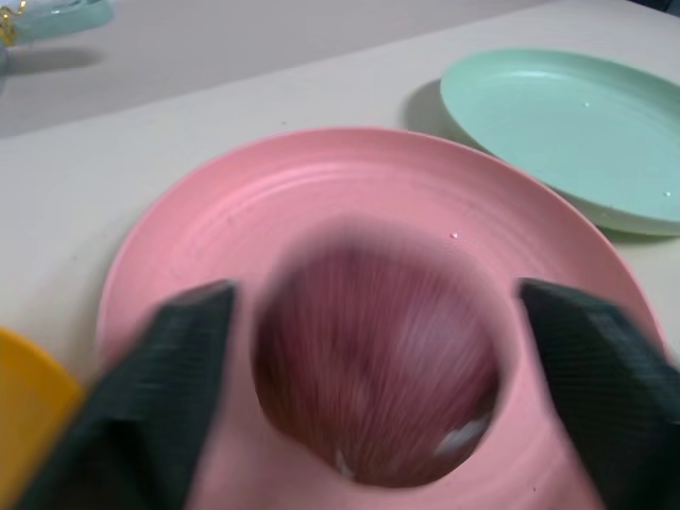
[INFO] greater camera distance (the point at (357, 54), the dark maroon ball at (377, 362)): The point at (357, 54).
[INFO] camera range gap the point at (231, 251) over the point at (371, 402): 99mm.
[INFO] the point at (374, 162) observed depth: 221mm.
[INFO] camera-nearest of the point at (148, 106) and the point at (71, 389): The point at (71, 389).
[INFO] dist the dark maroon ball at (377, 362) to the point at (231, 251): 113mm.
